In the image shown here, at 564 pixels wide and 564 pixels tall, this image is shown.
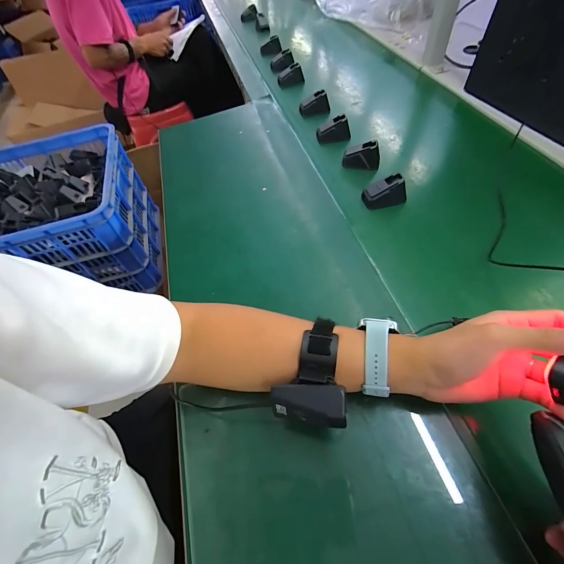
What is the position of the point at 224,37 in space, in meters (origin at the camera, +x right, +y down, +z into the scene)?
(-0.208, -0.889, 1.072)

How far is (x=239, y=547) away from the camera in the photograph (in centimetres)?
48.7

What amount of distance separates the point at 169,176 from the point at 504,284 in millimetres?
591

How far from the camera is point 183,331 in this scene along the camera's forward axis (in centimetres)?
30.3

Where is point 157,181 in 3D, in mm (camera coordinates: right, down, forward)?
(-468, -379, 1111)

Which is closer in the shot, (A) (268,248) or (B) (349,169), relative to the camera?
(A) (268,248)

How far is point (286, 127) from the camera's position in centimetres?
66.3

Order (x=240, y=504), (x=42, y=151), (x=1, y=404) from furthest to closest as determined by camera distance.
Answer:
(x=42, y=151) > (x=240, y=504) > (x=1, y=404)

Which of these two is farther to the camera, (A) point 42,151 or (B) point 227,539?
(A) point 42,151

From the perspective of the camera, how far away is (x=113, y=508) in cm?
26.1

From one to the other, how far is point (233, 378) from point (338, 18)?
140.4cm

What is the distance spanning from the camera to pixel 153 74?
1.30 m

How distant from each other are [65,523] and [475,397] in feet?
1.14

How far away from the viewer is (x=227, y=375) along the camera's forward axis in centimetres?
30.6

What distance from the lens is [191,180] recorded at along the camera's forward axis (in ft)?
1.89

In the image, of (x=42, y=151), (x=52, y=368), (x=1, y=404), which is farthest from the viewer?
(x=42, y=151)

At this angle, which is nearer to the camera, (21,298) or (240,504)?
(21,298)

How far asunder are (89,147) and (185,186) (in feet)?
1.79

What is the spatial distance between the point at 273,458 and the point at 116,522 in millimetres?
398

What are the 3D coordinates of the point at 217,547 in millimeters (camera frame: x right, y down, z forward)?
(-106, 436, 485)

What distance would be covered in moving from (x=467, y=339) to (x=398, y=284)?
188 millimetres

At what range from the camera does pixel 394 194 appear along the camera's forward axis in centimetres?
47.7

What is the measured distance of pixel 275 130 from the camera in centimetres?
66.4
